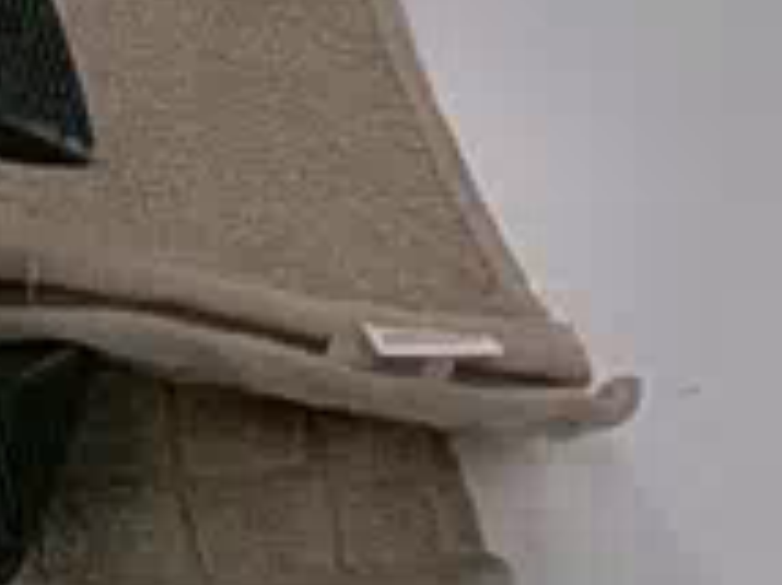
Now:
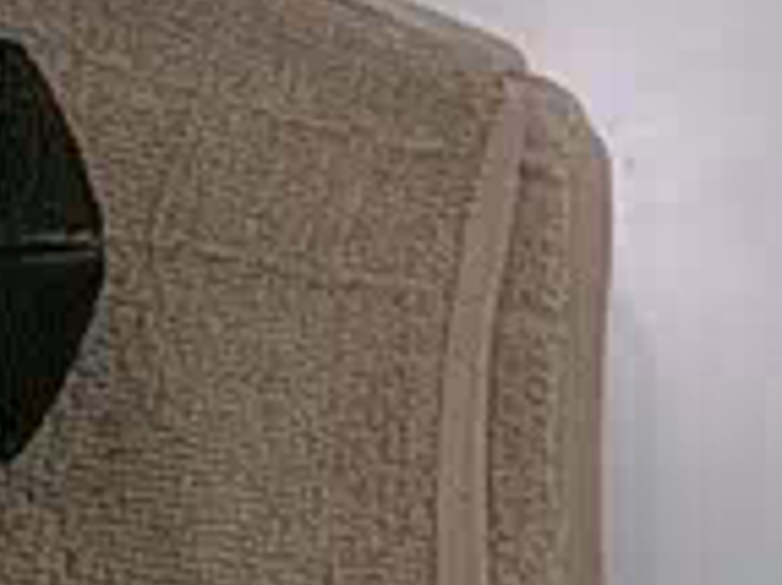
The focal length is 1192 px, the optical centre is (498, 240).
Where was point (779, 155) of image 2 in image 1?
out of view
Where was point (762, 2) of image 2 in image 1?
out of view
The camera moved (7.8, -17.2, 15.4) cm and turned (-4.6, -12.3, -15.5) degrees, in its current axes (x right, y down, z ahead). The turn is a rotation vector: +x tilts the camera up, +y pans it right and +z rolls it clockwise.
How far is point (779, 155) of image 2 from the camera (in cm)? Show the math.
In image 1: out of view, so can't triangulate
Estimated depth ≈ 33.9 cm
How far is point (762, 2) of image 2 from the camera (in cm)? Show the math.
In image 1: out of view, so can't triangulate
Estimated depth ≈ 37.9 cm
